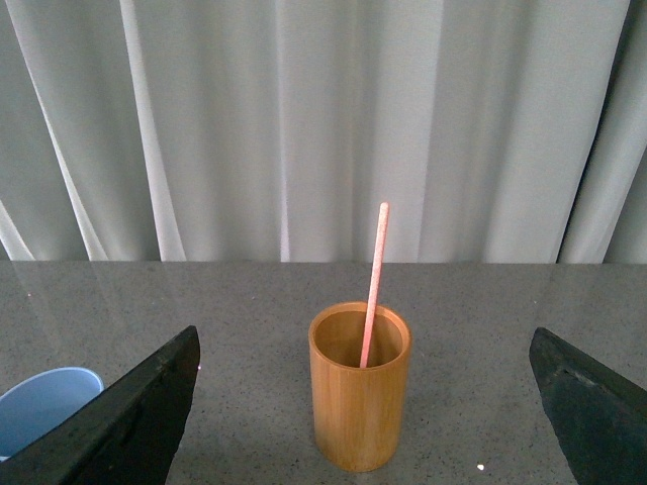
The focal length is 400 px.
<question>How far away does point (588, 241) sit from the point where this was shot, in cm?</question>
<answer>About 64.5 centimetres</answer>
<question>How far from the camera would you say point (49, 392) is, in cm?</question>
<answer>About 31.4 centimetres</answer>
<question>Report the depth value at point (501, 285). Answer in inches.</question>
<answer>About 23.9 inches</answer>
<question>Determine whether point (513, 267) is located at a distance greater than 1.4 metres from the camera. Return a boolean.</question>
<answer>False</answer>
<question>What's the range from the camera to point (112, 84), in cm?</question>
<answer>About 55.7 centimetres</answer>
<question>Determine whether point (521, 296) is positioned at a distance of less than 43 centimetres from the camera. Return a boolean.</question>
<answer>False</answer>
